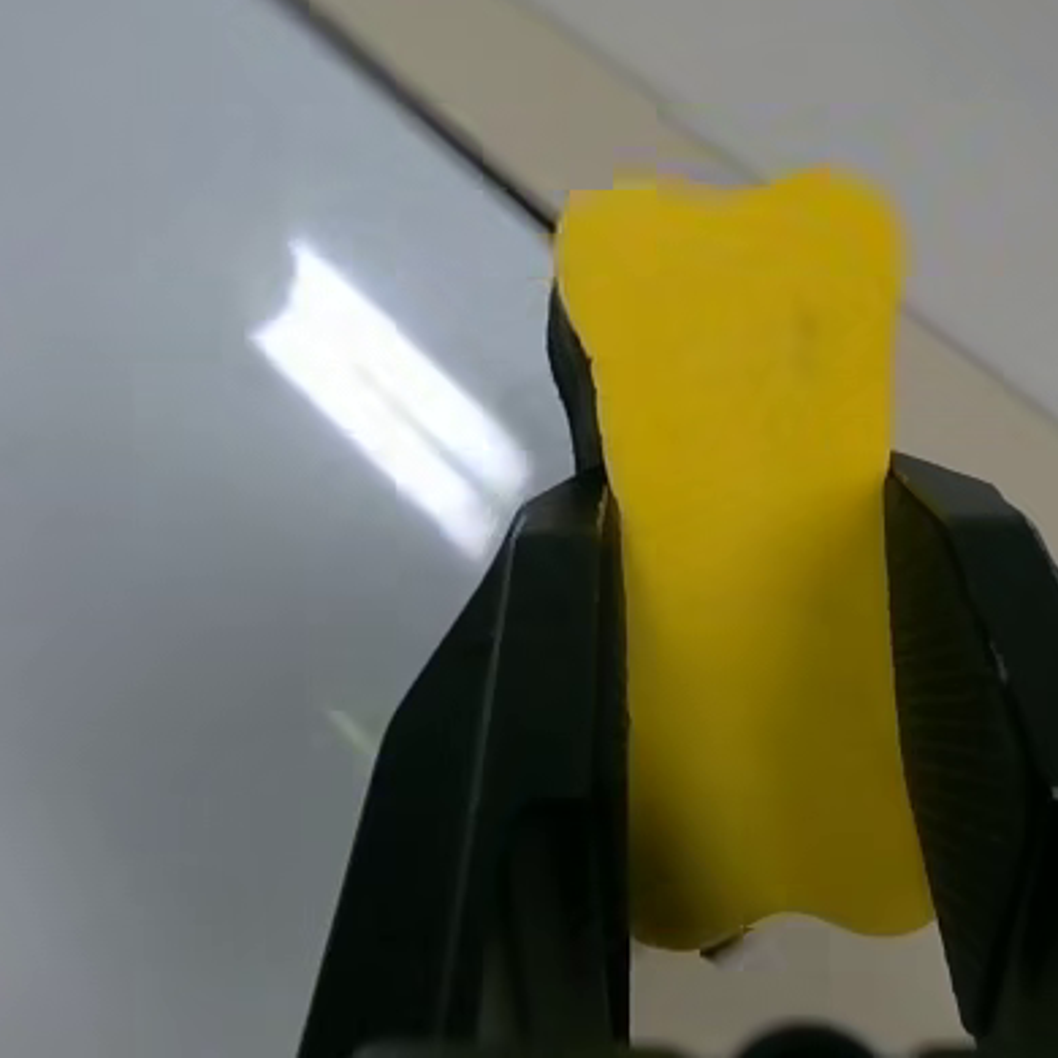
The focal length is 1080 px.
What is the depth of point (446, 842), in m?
0.061
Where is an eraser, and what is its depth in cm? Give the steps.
Position in the image: (750, 568)
Edge pixels: (725, 190), (771, 916)
Span in pixels = √((771 − 725)² + (916 − 190)²) = 727 px
Real span ≈ 6.4 cm
Depth = focal length × real span / span in pixels = 1080 × 6.4 / 727 = 9.5 cm
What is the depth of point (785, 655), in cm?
9.2
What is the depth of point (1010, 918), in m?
0.067
